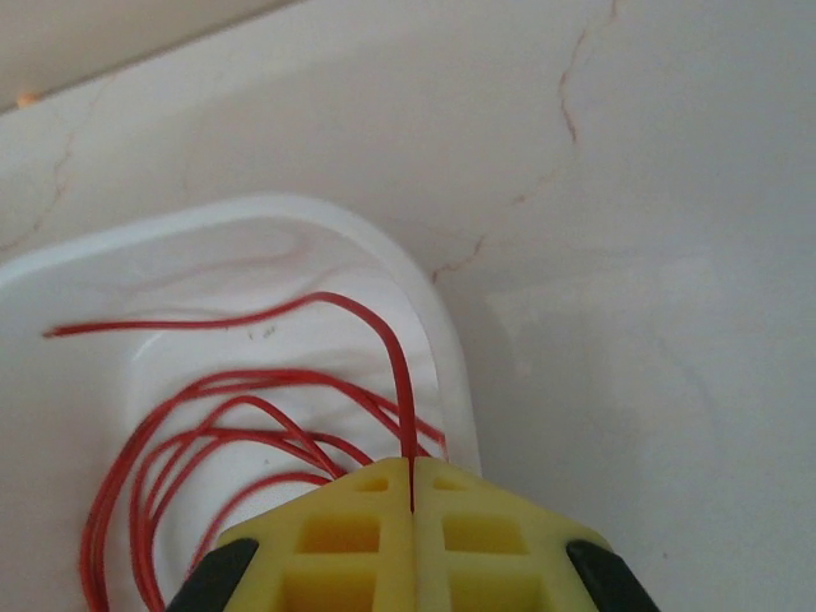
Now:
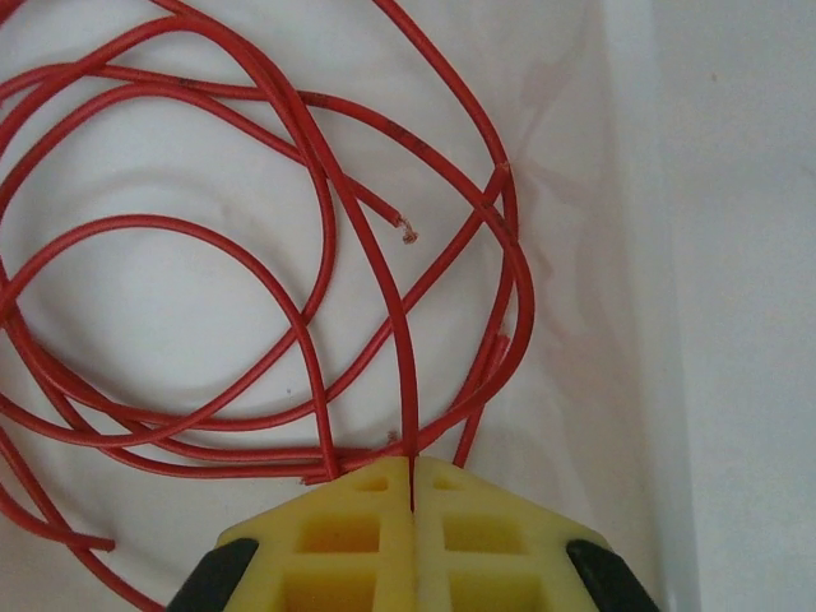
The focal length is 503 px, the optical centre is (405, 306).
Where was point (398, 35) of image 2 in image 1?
hidden
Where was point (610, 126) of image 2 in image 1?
hidden
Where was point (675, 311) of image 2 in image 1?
out of view
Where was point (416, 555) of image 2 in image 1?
on the gripper
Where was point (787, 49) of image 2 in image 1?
[723, 551]
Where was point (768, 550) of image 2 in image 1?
out of view
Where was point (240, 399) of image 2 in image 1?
out of view
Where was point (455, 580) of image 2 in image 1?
on the gripper
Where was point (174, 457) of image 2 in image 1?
out of view
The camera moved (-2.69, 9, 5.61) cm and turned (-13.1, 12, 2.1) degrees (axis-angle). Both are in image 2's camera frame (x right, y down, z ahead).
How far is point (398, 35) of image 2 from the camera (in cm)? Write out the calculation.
Same point in image 1: hidden, so can't triangulate
Estimated depth ≈ 11.5 cm
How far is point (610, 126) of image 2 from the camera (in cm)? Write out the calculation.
Same point in image 1: hidden, so can't triangulate
Estimated depth ≈ 11.8 cm
